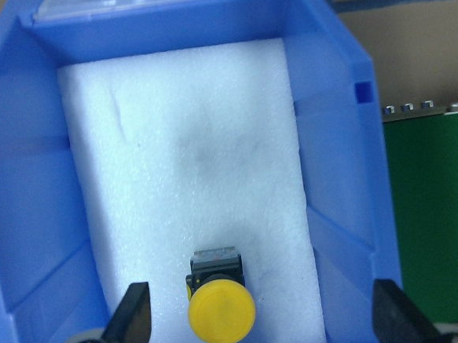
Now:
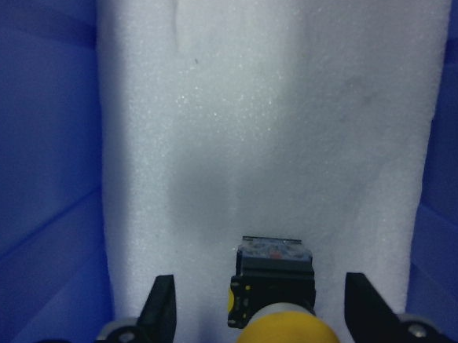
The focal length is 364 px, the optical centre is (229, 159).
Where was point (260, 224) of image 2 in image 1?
[204, 242]
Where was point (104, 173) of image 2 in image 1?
[91, 231]
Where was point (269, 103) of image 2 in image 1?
[192, 161]
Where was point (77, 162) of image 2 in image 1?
[72, 227]
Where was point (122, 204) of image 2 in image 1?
[107, 249]
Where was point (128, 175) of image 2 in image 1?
[108, 228]
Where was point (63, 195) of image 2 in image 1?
[67, 249]
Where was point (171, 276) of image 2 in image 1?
[145, 286]
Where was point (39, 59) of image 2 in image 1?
[40, 170]
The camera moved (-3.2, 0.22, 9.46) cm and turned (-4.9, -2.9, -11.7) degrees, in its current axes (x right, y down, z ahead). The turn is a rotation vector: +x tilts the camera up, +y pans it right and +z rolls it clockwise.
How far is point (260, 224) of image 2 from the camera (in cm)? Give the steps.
Same point in image 1: (204, 242)
Lens distortion: small
Corrected for the turn = (204, 242) rotated by (4.9, 2.9, 11.7) degrees = (210, 205)
Shift in x = 210 − 260 = -50 px
Pixels from centre = 210 − 229 = -19 px
Depth = (focal length × move right − pixels from centre × move ahead) / shift = (364 × (-3.2) − (-19) × 9.46) / (-50) = (-1164.8 − (-179.74)) / (-50) = -985.06 / (-50) = 19.7 cm
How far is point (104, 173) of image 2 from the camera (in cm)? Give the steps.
Same point in image 1: (91, 231)
Lens distortion: small
Corrected for the turn = (91, 231) rotated by (4.9, 2.9, 11.7) degrees = (105, 172)
Shift in x = 105 − 104 = 1 px, too small to triangulate
Depth ≈ 18.9 cm
